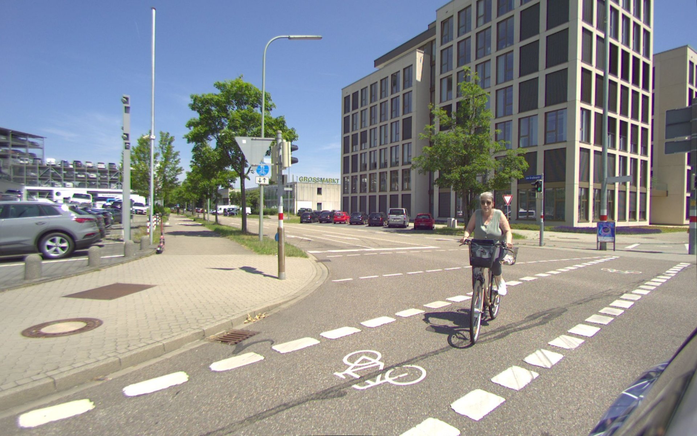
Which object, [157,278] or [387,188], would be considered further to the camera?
[387,188]

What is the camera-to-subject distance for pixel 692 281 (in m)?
8.04

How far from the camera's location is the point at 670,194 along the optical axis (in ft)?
160

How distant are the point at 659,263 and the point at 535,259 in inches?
143

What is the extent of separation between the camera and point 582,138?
3236cm

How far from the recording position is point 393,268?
32.4 feet

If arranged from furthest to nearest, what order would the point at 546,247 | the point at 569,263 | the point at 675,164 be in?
the point at 675,164 > the point at 546,247 > the point at 569,263

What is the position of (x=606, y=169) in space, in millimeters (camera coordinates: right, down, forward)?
(25506, -4110, 34960)

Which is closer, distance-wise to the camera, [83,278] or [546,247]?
[83,278]

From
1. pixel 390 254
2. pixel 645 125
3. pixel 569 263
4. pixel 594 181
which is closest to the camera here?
pixel 569 263

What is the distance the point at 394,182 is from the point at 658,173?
36272mm

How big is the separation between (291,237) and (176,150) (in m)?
12.3

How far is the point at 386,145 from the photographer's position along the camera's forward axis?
55.1m

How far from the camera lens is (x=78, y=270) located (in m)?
7.82

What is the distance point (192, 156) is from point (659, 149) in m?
60.6

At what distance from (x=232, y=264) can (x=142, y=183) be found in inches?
780

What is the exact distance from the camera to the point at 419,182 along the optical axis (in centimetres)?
4998

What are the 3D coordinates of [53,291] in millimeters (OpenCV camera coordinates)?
(-4969, 1271, 6159)

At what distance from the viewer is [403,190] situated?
2035 inches

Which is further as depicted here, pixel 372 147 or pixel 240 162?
pixel 372 147

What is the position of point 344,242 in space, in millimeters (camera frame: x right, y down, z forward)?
(18, 1344, 17575)

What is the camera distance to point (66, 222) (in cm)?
1025

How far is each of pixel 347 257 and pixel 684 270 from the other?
30.4ft
